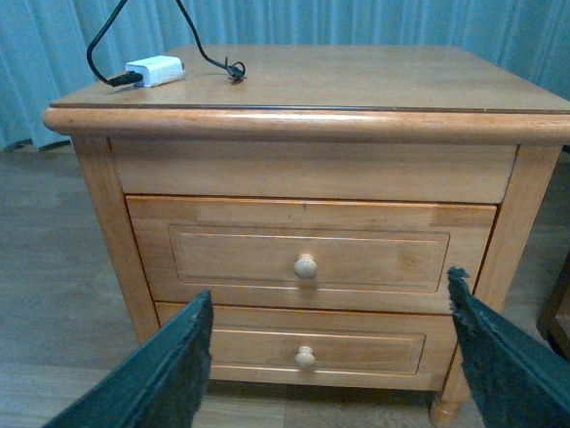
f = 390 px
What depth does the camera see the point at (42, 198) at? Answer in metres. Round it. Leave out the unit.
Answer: 1.32
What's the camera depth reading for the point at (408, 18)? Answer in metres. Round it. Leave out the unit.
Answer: 1.21
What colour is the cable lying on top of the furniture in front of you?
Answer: The cable is black.
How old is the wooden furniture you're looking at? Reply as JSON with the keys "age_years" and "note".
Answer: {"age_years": null, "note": "The age of the furniture can't be told from the photo."}
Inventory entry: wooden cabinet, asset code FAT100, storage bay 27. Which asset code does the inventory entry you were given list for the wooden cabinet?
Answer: The asset code listed for the wooden cabinet is FAT100.
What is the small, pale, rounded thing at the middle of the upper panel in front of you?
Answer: A drawer knob.
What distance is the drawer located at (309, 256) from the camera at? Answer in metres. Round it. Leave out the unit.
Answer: 0.42
